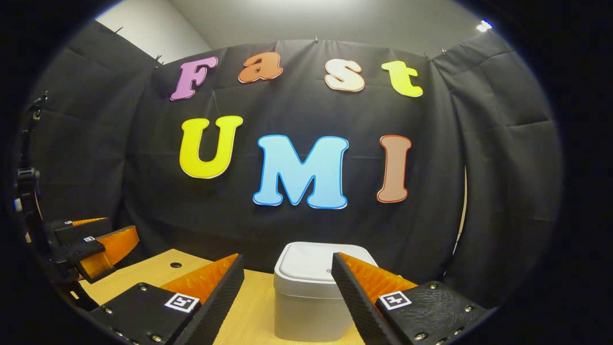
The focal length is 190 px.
> Check: the bin at (313, 293) nearer than 60 cm to camera?
(a) Yes (b) No
(a)
> please estimate depth for pixel (302, 248)
(a) 42 cm (b) 23 cm
(a)
> If I'm looking through this camera, how far away is pixel (291, 120)?
(a) 70 cm (b) 33 cm
(a)
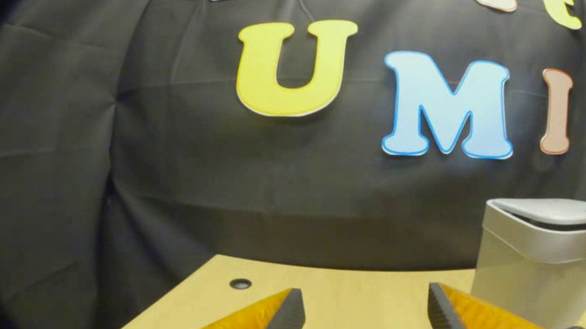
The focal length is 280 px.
> Check: pixel (150, 187) nearer than 50 cm to camera?
(a) Yes (b) No
(b)
> please estimate depth for pixel (490, 179)
(a) 57 cm (b) 107 cm (c) 30 cm (d) 202 cm
(a)
> If I'm looking through this camera, how far away is pixel (362, 325)?
(a) 46 cm (b) 123 cm (c) 75 cm
(a)
